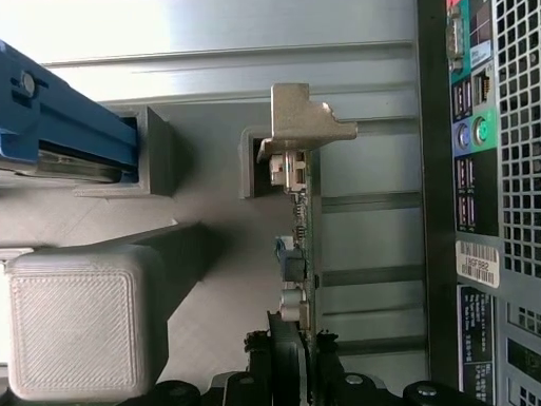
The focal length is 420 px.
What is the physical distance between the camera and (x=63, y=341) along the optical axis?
7.5 centimetres

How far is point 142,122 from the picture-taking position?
0.18 metres

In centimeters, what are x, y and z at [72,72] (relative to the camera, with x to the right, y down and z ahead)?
(-10.5, -6.9, 22.2)

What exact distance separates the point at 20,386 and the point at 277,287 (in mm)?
151

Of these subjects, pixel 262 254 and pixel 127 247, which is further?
pixel 262 254

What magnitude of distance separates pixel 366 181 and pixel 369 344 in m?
0.09

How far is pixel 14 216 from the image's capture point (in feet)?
0.70

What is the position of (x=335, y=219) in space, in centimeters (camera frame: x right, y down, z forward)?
(3.5, 0.9, 22.3)

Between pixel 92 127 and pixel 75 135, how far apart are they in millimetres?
13

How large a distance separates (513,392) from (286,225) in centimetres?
13.8

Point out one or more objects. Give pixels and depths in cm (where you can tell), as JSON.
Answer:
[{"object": "silver bracket", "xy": [303, 128], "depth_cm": 10.6}, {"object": "gpu", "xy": [302, 234]}]

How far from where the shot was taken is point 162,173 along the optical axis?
19.6 cm

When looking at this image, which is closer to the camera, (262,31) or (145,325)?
(145,325)

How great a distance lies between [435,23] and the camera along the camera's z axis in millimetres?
205

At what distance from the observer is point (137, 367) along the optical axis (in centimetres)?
7.7

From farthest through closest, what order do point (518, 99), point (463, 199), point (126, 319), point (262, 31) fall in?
point (262, 31) → point (463, 199) → point (518, 99) → point (126, 319)

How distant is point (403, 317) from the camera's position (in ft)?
0.73

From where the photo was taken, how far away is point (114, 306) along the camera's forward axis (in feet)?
0.25
